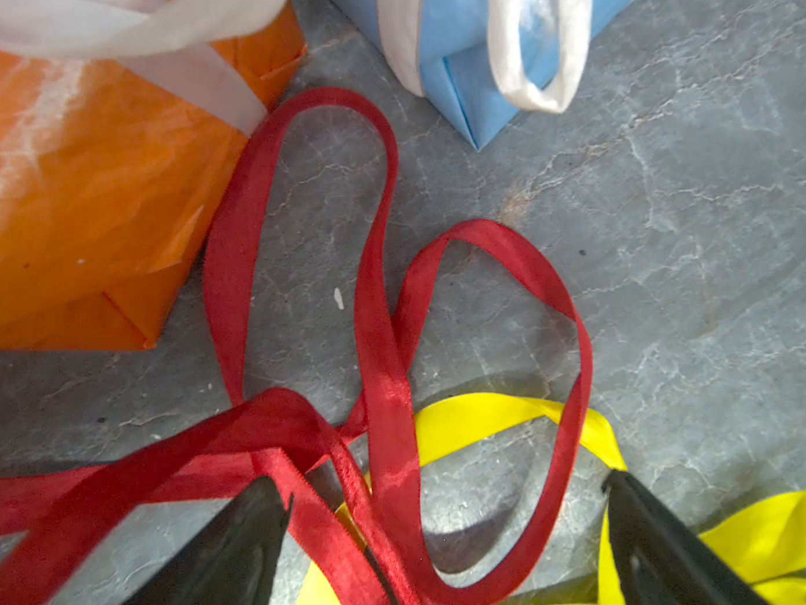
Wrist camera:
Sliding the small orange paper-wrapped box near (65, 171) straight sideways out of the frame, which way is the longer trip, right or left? Right
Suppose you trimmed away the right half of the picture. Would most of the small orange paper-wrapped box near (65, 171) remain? Yes
